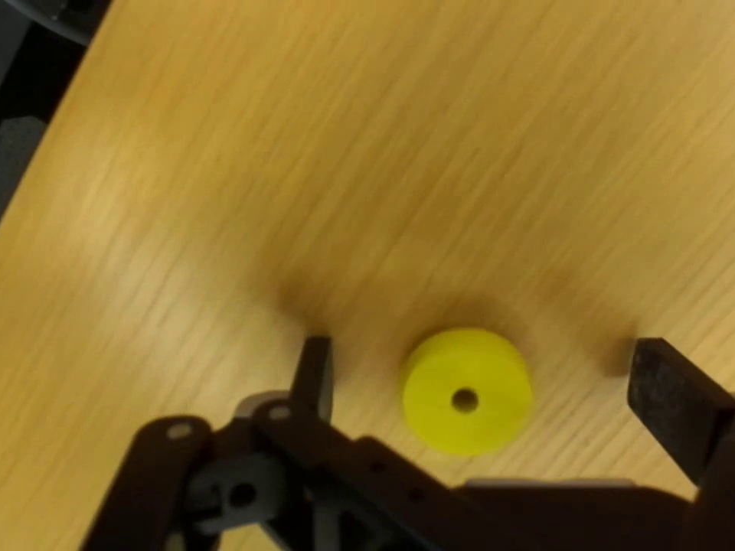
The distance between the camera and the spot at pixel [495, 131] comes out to 13.8 cm.
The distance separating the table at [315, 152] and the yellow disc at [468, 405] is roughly 7.8 cm.
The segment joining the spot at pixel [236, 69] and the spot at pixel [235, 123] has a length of 1.2 cm.
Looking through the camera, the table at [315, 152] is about 13.8 cm away.
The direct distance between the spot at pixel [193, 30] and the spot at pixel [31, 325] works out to 8.9 cm.
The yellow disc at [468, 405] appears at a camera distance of 15.3 cm.
